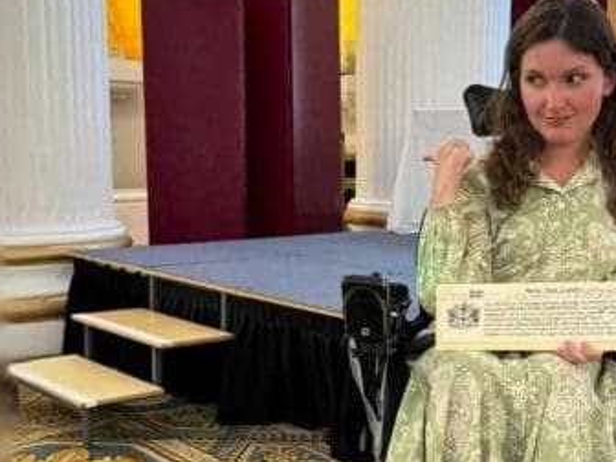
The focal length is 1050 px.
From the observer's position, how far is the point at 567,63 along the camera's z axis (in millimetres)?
1659

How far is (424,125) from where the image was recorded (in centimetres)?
582

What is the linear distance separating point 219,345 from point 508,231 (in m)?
2.60

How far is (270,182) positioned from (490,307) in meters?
4.71

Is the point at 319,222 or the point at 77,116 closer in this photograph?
the point at 77,116

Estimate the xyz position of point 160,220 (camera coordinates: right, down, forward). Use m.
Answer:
(-0.77, -0.05, 5.69)

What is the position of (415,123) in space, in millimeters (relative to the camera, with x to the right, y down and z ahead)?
(592, -586, 5836)

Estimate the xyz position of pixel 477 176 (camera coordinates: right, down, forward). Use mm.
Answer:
(295, -94, 1831)

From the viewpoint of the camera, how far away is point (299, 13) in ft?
19.5

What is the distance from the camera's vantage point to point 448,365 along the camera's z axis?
164 centimetres

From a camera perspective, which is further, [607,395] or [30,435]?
[30,435]

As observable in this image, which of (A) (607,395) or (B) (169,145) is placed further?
(B) (169,145)

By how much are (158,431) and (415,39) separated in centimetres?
321

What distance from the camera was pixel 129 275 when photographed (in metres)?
4.64

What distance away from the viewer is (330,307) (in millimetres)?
3610

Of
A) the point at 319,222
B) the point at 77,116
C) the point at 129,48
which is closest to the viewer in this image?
the point at 77,116

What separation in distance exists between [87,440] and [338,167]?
9.75 ft

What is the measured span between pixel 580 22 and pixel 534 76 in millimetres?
107

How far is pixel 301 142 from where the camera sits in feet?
19.6

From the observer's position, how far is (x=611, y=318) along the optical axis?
134 cm

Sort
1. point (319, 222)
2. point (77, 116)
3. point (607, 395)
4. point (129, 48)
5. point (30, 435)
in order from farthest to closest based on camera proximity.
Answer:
point (129, 48)
point (319, 222)
point (77, 116)
point (30, 435)
point (607, 395)

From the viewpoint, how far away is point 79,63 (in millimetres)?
4936

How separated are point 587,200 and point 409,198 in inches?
161
